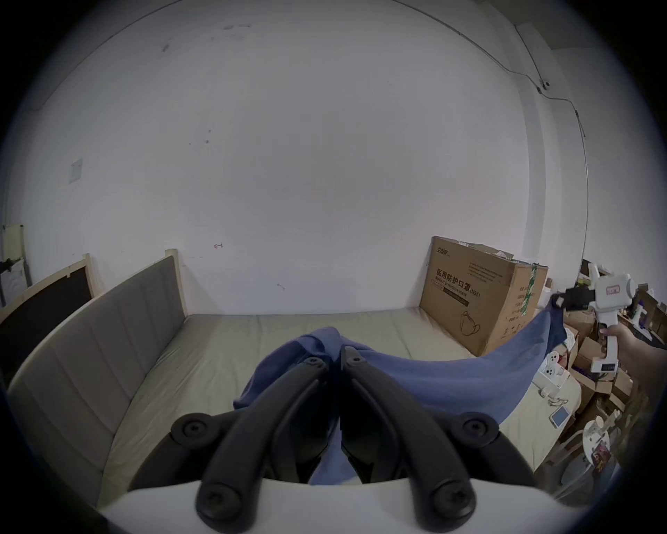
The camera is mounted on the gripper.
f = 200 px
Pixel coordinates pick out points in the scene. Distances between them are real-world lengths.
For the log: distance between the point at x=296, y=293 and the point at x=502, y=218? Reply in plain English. About 70.7 inches, straight-line.
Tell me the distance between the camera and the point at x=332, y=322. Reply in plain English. Somewhere near 41.4 inches.
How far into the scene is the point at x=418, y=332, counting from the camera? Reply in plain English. It's 38.5 inches away.
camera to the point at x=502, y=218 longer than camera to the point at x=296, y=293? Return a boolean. true
